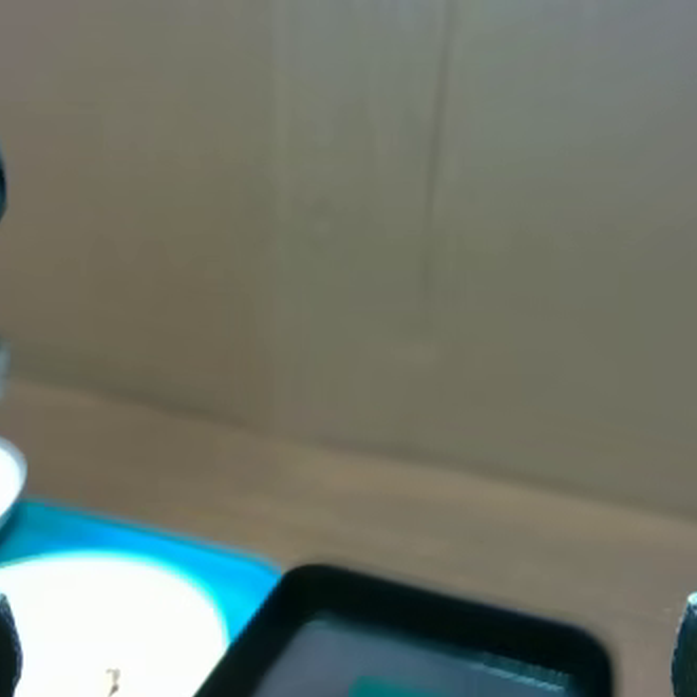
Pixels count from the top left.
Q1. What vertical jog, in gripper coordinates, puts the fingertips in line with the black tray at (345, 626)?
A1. down 23.8 centimeters

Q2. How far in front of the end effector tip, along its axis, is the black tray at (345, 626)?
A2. 24.3 centimeters

